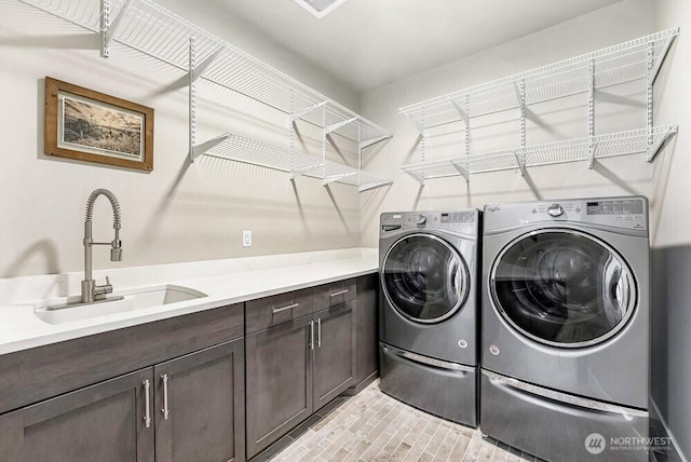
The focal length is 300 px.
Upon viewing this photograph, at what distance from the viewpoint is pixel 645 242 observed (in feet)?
4.20

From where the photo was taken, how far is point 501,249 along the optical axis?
63.9 inches

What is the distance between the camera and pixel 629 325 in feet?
4.27

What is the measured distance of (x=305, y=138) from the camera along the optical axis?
2486 mm

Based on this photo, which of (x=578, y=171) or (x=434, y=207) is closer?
(x=578, y=171)

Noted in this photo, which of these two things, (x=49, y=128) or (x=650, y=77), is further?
(x=650, y=77)

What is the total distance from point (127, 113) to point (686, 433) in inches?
116

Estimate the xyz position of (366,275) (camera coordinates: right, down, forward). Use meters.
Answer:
(0.15, 0.32, 2.09)

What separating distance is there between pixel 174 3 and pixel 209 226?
49.4 inches

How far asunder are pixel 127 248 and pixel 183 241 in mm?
271

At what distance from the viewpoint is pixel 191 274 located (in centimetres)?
172

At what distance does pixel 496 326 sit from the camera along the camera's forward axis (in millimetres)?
1630

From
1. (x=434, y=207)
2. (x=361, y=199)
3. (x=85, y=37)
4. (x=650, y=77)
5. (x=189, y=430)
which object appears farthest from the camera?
(x=361, y=199)

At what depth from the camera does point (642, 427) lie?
1.26m

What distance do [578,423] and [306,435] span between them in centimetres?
136

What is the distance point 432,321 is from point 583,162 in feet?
4.95

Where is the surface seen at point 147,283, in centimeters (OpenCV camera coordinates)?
(-102, 27, 153)

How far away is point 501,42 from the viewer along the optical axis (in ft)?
7.64

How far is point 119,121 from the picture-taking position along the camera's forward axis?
146cm

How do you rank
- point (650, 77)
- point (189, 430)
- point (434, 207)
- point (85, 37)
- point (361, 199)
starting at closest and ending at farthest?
point (189, 430) → point (85, 37) → point (650, 77) → point (434, 207) → point (361, 199)

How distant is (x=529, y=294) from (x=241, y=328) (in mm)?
1468

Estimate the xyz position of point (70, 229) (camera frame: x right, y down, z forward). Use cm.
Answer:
(-123, -1, 133)

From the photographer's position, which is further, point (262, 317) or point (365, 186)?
point (365, 186)
